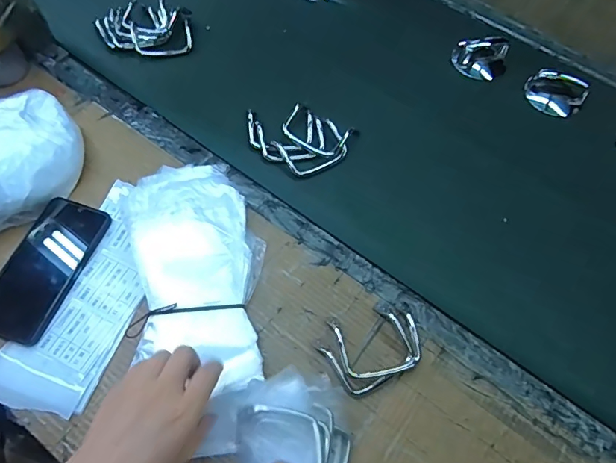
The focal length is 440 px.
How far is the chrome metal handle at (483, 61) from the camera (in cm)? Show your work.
Endpoints: (450, 58), (505, 58)
Actual size ≈ 9.0 cm
Size in the image = 505 - 450 = 55 px
Depth = focal length * actual size / size in the image = 440 * 9.0 / 55 = 72.0 cm
